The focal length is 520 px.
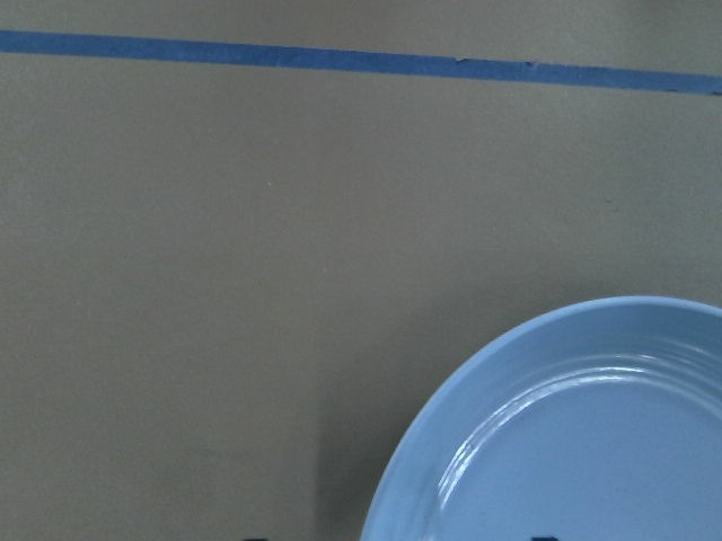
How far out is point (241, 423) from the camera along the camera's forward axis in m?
0.180

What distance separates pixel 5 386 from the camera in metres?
0.175

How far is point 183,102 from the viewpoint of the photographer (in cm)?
20.4

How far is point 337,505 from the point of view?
177 millimetres

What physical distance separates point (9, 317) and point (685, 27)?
306 millimetres

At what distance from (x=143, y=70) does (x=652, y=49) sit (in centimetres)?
22.0

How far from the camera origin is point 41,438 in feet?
0.565

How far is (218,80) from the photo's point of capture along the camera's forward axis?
20.8 centimetres

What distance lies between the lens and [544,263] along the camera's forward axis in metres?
0.206

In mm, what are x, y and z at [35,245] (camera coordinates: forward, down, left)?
(186, -10, 116)

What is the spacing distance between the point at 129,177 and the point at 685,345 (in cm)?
20.9

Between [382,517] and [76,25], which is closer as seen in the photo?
[382,517]

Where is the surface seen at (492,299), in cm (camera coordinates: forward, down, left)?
(20.0, 1.0, -5.0)

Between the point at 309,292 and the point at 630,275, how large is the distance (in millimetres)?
127

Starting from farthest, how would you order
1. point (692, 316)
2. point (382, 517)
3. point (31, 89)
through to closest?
point (31, 89), point (692, 316), point (382, 517)

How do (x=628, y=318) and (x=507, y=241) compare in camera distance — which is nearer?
(x=628, y=318)

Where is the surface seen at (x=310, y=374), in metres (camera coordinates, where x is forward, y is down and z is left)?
(0.186, 0.036, 0.018)

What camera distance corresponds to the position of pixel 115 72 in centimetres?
20.4

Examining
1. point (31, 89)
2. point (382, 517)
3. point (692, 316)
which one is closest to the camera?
point (382, 517)

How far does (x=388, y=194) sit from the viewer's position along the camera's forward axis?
0.205 meters

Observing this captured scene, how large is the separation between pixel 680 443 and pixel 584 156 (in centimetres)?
11.6

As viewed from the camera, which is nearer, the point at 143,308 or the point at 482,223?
the point at 143,308

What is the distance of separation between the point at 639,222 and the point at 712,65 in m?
0.090
